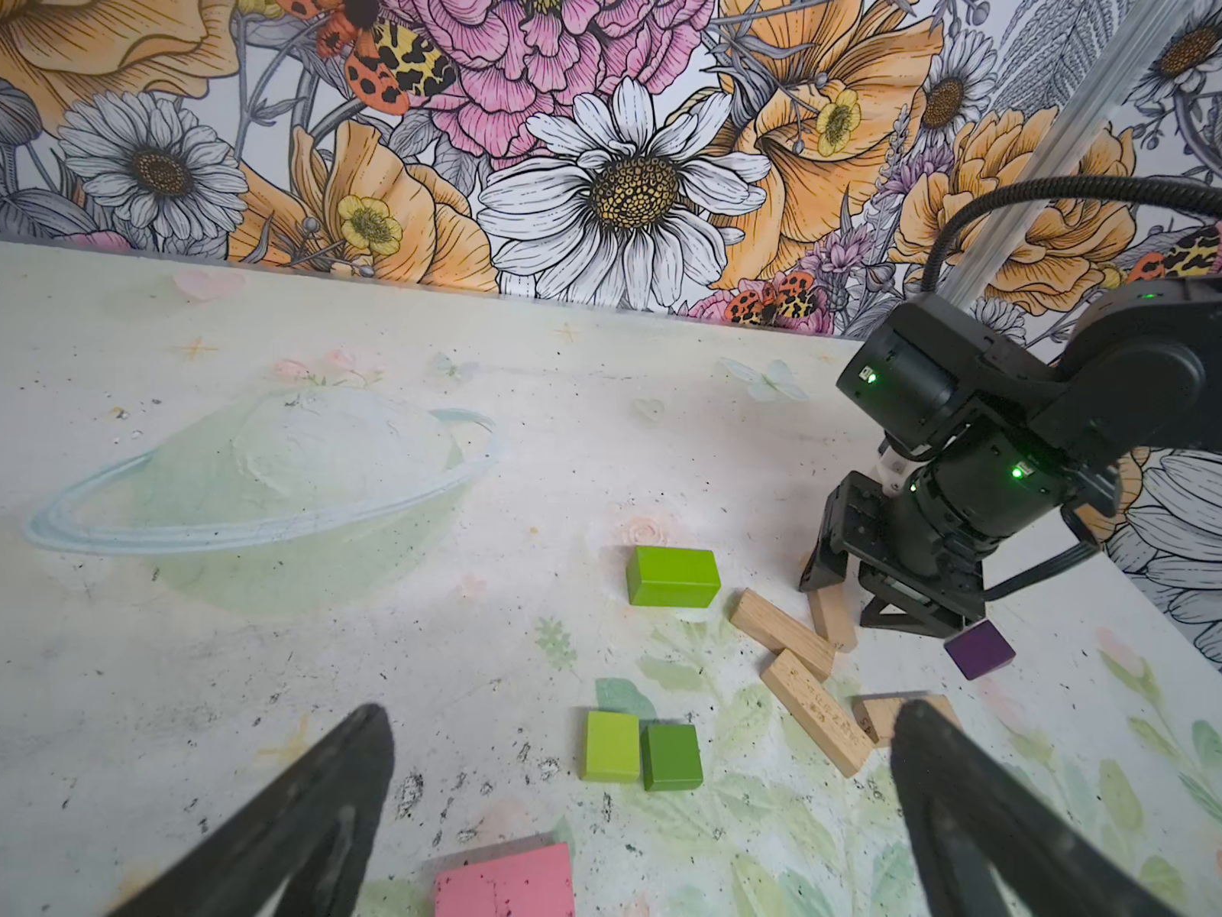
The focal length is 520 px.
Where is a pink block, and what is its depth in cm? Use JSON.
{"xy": [518, 886], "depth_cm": 23.3}
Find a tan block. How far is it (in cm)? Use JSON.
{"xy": [788, 679], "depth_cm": 34.8}
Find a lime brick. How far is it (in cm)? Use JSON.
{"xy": [671, 575], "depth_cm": 35.9}
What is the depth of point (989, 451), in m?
0.27
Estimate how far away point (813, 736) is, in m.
0.34
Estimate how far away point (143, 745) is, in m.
0.24
